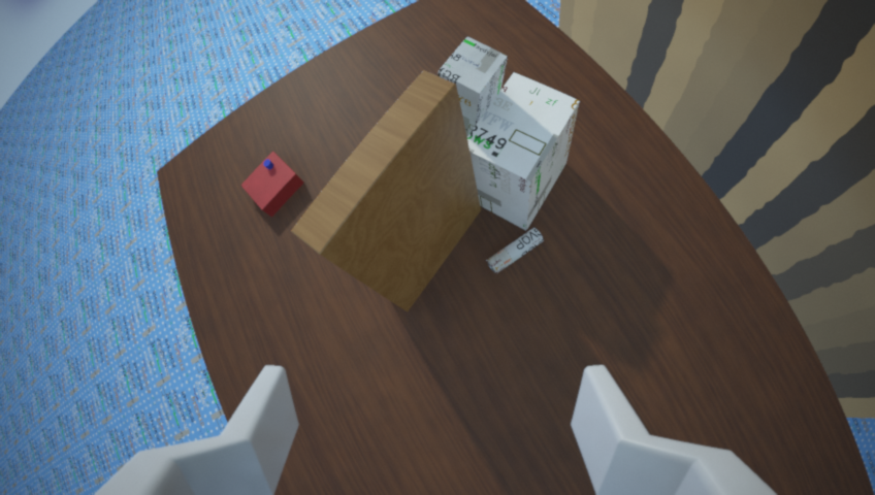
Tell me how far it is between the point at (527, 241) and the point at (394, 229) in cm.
18
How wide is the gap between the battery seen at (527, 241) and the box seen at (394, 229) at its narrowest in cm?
4
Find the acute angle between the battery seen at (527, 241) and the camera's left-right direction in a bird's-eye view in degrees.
33
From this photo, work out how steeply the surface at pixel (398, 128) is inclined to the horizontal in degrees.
0
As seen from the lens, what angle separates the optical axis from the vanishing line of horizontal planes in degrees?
70
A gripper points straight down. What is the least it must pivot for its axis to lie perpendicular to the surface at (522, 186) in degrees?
90
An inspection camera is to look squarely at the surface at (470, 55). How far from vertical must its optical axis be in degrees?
10
